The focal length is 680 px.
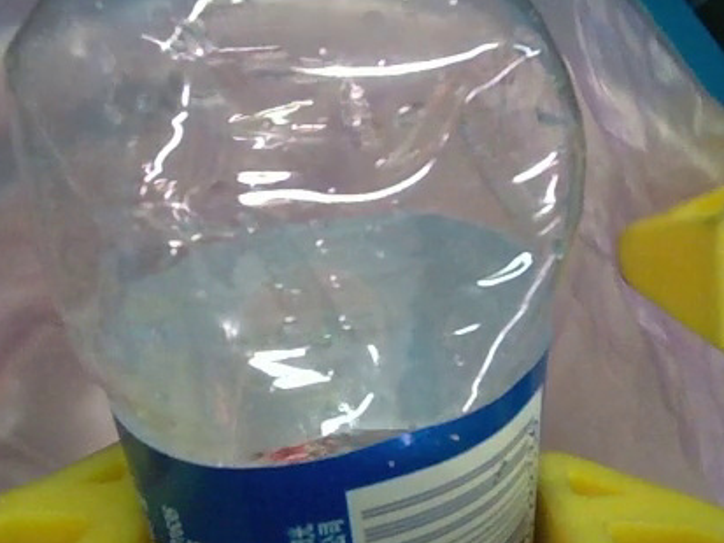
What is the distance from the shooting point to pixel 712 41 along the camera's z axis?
2.031 feet

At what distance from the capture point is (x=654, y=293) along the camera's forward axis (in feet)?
0.571

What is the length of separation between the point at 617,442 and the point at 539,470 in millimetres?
426

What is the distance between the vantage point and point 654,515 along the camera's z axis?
2.86 inches

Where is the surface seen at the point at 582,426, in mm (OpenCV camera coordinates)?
(148, 104, 466)

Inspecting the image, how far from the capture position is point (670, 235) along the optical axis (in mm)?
164

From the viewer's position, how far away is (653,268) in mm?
172

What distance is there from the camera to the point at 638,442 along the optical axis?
47.5 cm

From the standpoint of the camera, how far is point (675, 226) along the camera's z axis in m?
0.161

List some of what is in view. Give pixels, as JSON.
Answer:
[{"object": "clear bottle", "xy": [311, 254]}]

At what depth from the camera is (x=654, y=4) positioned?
612 millimetres

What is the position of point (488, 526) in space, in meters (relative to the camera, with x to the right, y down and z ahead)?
(0.012, 0.024, 0.065)
